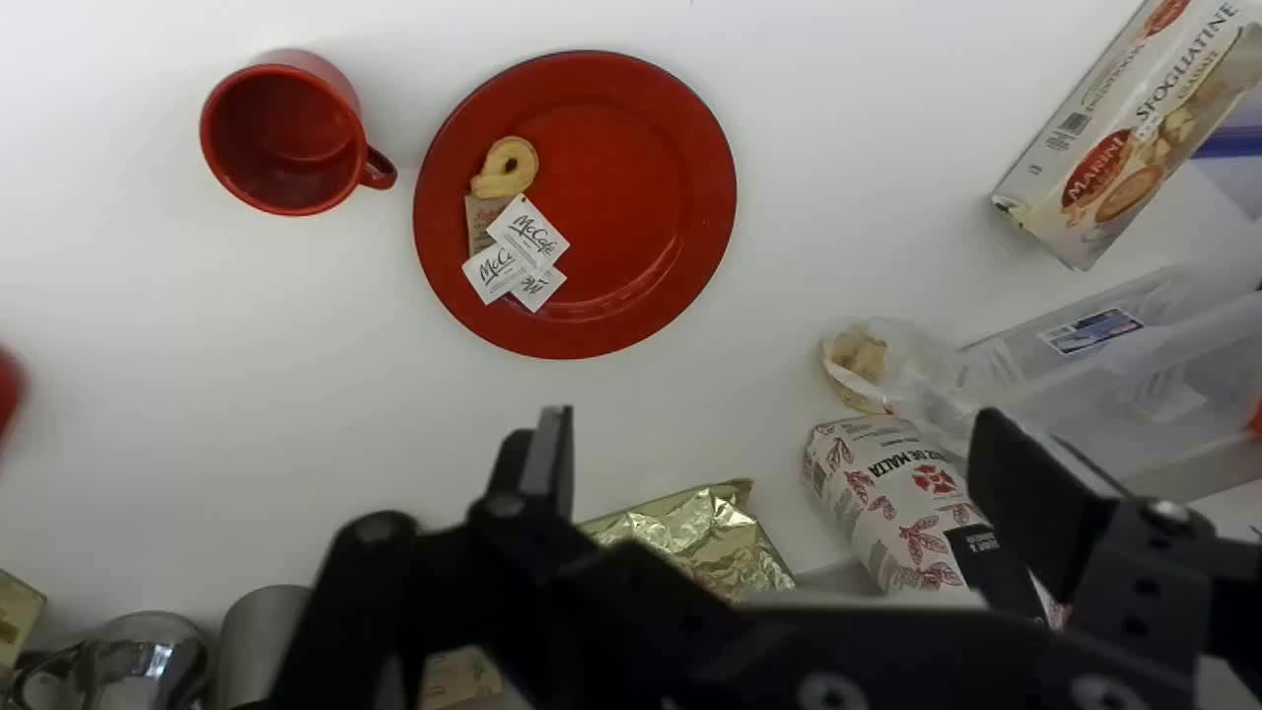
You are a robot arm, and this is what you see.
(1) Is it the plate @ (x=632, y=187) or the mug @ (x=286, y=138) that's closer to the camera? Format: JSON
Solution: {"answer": "mug"}
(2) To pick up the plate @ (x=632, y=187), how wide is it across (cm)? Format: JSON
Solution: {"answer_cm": 25}
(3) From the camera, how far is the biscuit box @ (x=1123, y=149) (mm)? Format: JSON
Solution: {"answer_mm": 559}
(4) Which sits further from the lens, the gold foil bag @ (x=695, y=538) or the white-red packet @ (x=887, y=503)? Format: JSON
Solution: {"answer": "gold foil bag"}
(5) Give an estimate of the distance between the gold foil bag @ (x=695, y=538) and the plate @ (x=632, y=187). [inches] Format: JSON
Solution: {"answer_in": 15}
